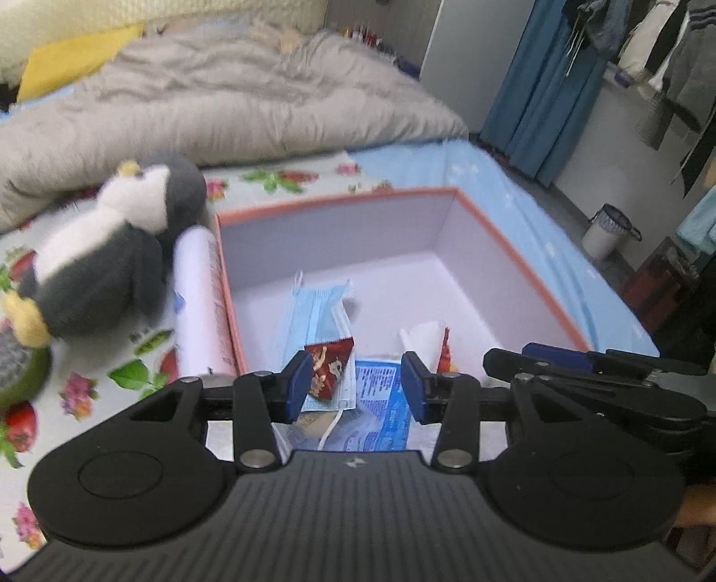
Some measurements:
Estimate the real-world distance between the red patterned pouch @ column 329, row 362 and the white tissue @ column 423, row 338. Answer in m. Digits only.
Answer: 0.101
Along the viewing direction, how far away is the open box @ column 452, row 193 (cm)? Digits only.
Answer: 42.4
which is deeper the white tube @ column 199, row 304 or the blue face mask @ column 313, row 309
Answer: blue face mask
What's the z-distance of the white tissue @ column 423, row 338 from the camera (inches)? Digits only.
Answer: 13.0
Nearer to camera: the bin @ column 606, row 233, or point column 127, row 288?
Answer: point column 127, row 288
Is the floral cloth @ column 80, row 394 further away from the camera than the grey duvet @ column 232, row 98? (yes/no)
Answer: no
